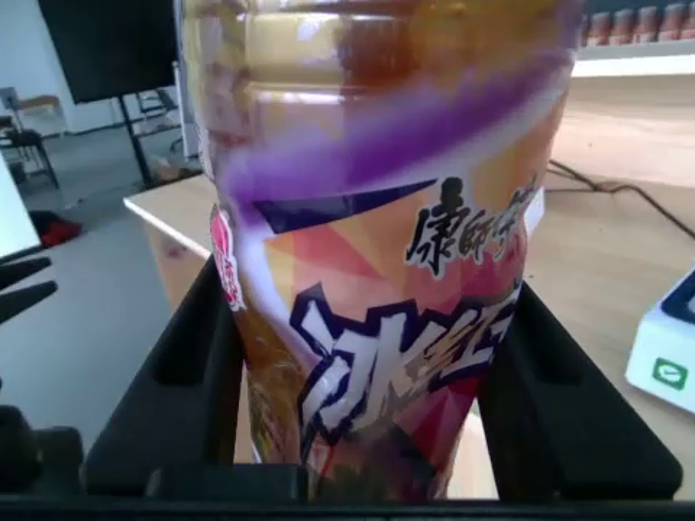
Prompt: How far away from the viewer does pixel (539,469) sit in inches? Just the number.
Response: 2.9

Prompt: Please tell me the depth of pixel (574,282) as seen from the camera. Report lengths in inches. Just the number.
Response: 18.4

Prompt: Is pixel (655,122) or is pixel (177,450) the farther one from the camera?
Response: pixel (655,122)

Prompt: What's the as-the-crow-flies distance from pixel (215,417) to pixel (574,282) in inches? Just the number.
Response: 18.1

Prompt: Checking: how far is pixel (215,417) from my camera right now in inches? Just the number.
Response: 3.0

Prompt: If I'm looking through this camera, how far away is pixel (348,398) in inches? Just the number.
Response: 3.3

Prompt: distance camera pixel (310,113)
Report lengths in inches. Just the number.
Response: 2.4

